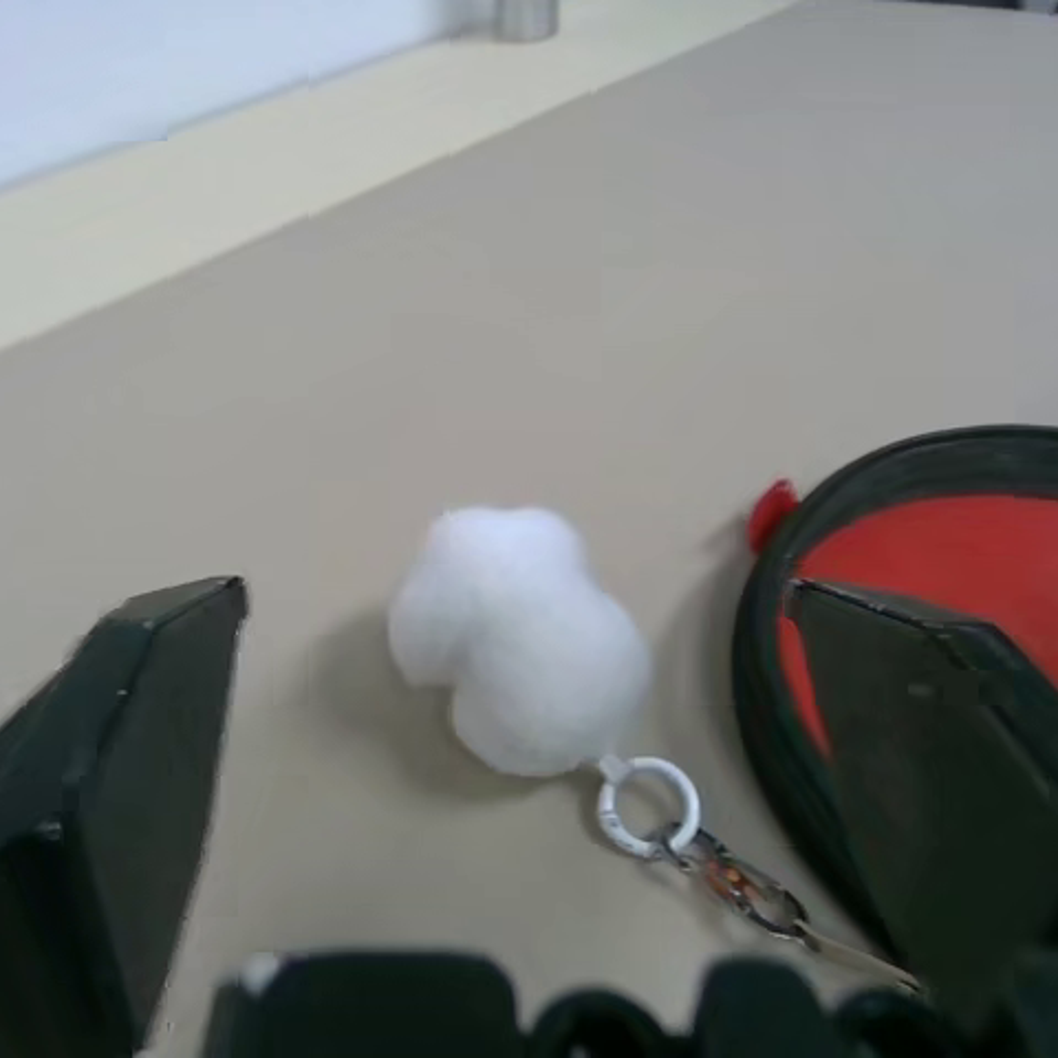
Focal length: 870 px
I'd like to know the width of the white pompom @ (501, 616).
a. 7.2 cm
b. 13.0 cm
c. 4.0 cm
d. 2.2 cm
c. 4.0 cm

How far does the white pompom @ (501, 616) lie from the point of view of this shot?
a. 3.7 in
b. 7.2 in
b. 7.2 in

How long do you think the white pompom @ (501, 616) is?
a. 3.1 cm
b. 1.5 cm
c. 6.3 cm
c. 6.3 cm

